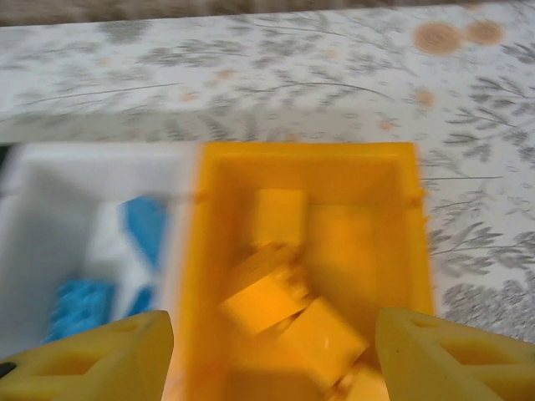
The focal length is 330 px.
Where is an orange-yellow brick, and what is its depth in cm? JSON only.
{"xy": [262, 300], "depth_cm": 18.9}
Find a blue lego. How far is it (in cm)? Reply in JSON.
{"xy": [82, 309], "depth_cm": 22.0}
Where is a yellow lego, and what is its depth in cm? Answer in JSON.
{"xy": [279, 216], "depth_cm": 21.4}
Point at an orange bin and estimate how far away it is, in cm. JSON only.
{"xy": [366, 265], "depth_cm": 22.8}
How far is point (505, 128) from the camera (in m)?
0.254
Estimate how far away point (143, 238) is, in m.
0.219
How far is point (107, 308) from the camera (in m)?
0.230
